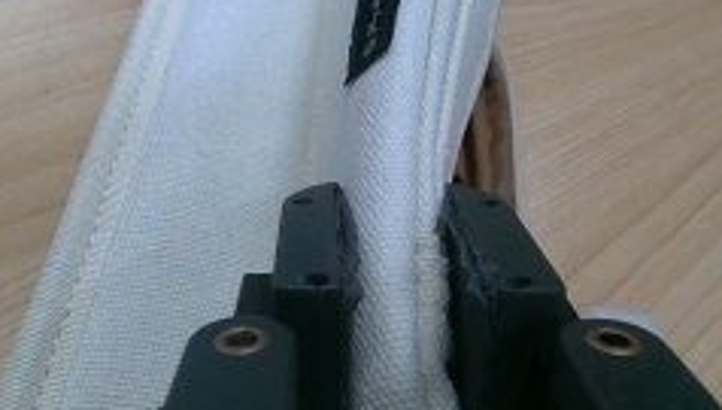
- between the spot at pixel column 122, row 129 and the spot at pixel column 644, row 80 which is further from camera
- the spot at pixel column 644, row 80
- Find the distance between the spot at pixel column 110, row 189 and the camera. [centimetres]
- 17.3 centimeters
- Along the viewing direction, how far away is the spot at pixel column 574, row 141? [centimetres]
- 22.7 centimeters
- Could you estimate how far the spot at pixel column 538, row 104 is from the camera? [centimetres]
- 23.4 centimeters
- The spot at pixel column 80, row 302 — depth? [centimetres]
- 15.4 centimeters
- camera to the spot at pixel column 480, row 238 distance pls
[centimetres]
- 9.6 centimeters
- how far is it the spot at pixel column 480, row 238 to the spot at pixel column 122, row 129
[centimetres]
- 12.5 centimeters
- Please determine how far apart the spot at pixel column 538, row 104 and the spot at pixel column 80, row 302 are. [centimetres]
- 16.2 centimeters
